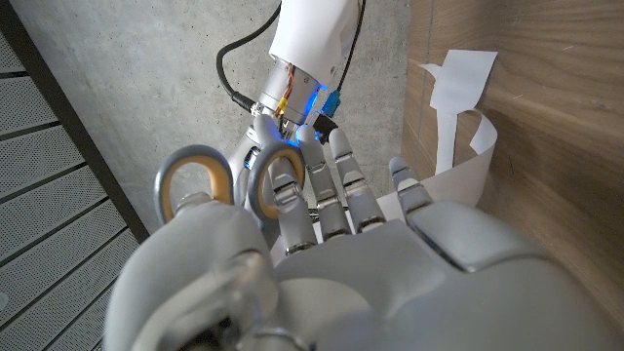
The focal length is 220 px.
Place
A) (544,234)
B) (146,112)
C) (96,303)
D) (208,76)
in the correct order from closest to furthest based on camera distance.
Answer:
1. (544,234)
2. (208,76)
3. (146,112)
4. (96,303)

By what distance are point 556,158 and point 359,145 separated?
69.8cm

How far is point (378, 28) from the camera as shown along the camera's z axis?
2.250ft

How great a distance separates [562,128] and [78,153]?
1671mm

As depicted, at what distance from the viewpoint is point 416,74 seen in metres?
0.594

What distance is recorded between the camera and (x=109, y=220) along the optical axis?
1238 millimetres

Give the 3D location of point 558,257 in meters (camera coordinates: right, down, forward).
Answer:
(0.217, 0.061, 0.187)

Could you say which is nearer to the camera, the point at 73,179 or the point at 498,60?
the point at 498,60

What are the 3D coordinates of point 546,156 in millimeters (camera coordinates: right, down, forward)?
(217, -20, 197)

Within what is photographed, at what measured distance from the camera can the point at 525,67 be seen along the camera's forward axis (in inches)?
8.57

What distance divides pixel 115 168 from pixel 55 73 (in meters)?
0.455

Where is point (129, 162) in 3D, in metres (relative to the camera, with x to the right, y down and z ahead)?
(-0.966, -0.091, 1.177)

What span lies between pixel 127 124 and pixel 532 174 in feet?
4.643

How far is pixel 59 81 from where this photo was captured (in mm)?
1017

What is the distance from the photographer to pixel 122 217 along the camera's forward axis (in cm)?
129.5

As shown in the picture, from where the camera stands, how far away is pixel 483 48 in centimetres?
28.6

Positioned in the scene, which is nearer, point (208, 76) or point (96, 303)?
point (208, 76)

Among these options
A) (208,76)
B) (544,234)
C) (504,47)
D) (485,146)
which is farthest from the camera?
(208,76)

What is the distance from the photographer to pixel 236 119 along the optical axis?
93.3 cm

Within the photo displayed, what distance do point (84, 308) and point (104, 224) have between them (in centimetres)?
38.8

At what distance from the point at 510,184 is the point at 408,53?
593mm

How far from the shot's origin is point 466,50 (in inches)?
12.53

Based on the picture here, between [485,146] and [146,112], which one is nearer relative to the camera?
[485,146]
